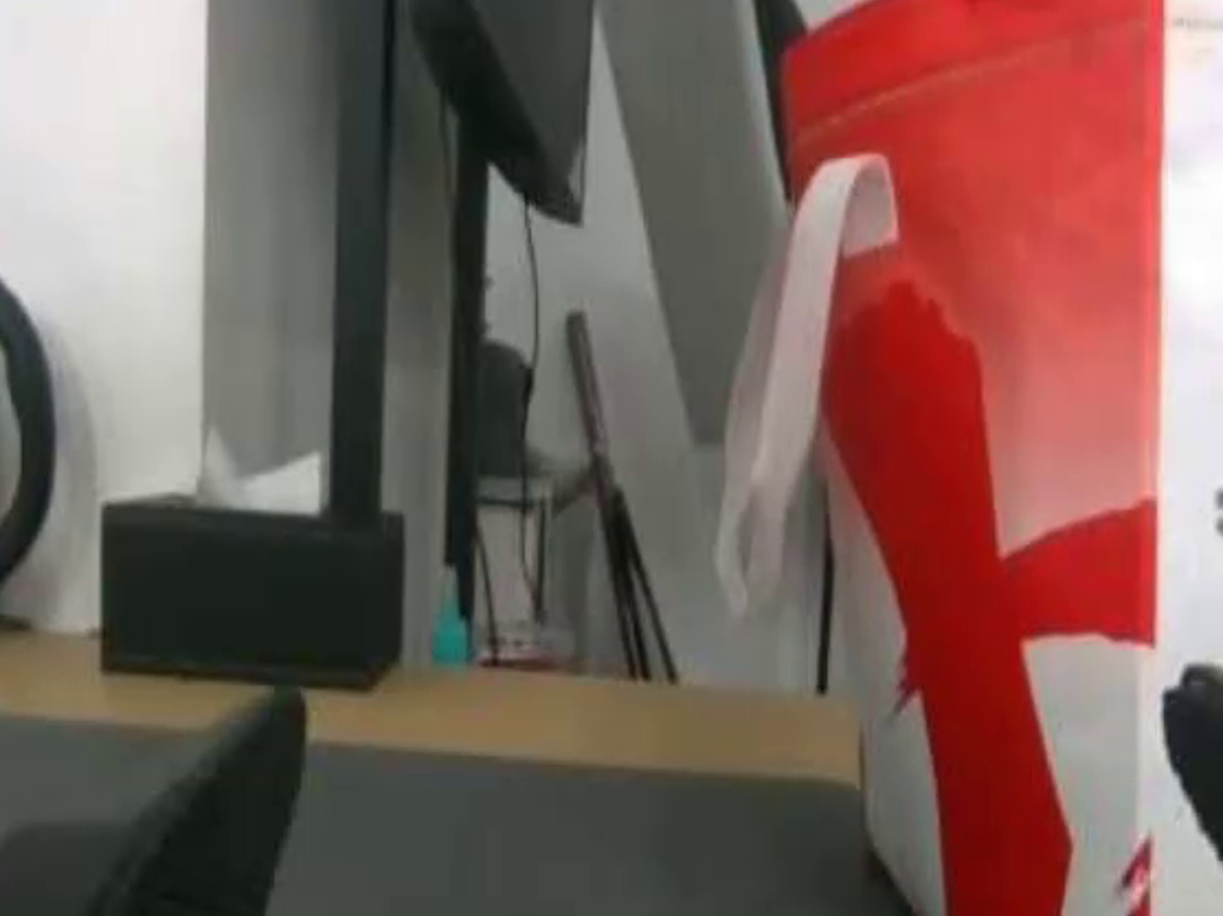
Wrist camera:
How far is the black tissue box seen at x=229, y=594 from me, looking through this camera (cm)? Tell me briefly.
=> In camera coordinates, the black tissue box seen at x=229, y=594 has a depth of 79.0 centimeters.
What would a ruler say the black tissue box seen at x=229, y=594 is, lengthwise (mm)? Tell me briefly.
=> The actual length of the black tissue box seen at x=229, y=594 is close to 218 millimeters.
